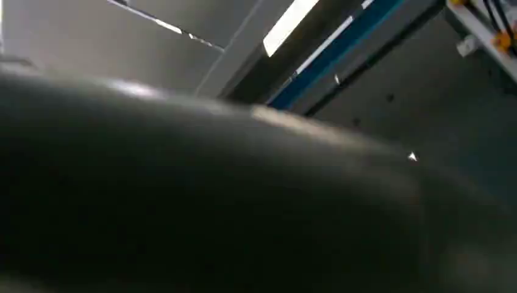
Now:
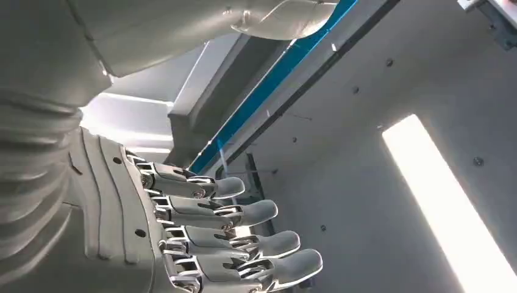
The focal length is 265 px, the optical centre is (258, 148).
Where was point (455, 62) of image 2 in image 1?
[453, 103]
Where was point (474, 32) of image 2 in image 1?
[472, 77]
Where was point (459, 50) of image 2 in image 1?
[458, 93]
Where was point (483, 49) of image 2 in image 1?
[481, 93]
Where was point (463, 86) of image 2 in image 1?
[461, 127]
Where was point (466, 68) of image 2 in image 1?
[464, 110]
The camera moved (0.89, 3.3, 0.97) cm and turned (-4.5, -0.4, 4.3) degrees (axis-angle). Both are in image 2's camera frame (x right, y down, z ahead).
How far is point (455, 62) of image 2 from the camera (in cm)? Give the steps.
Same point in image 1: (453, 103)
Lens distortion: small
Without the rotation = (453, 103) rotated by (4.5, 0.4, -4.3) degrees = (455, 66)
Disparity in y = 66 - 62 = 4 px, too small to triangulate
Depth ≈ 208.2 cm
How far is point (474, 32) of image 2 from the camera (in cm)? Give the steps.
Same point in image 1: (472, 77)
Lens distortion: small
Without the rotation = (472, 77) rotated by (4.5, 0.4, -4.3) degrees = (474, 37)
Disparity in y = 37 - 32 = 5 px, too small to triangulate
Depth ≈ 200.0 cm
